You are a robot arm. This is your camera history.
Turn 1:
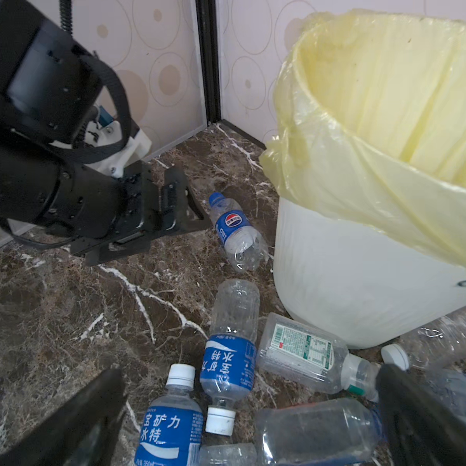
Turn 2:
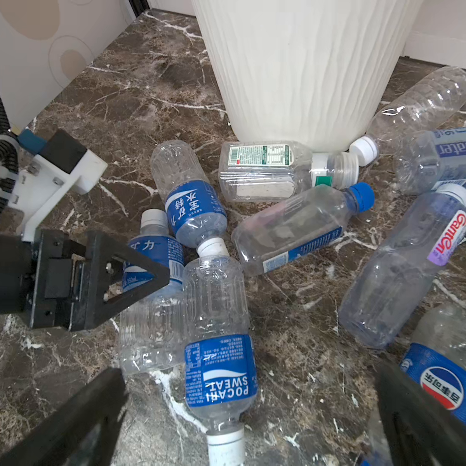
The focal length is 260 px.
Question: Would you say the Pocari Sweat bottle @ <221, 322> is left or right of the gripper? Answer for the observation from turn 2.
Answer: That's left.

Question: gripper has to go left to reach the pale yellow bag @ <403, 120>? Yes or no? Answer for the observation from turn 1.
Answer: no

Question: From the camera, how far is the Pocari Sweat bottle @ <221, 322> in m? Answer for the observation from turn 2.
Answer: I'd estimate 0.230m.

